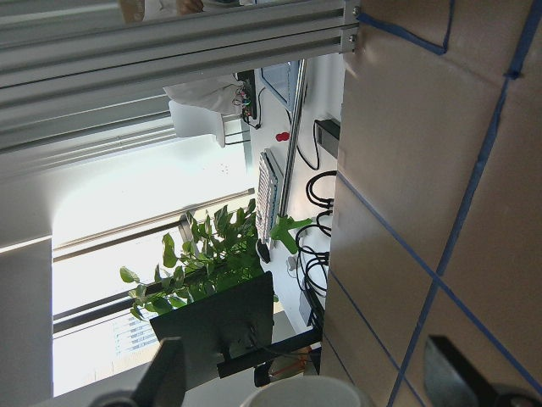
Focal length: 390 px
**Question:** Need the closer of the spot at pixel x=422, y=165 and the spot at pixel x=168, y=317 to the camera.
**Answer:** spot at pixel x=422, y=165

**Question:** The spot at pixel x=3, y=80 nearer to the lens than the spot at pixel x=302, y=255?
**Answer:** Yes

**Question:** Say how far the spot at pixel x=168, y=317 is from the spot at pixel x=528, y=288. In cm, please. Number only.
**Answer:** 77.3

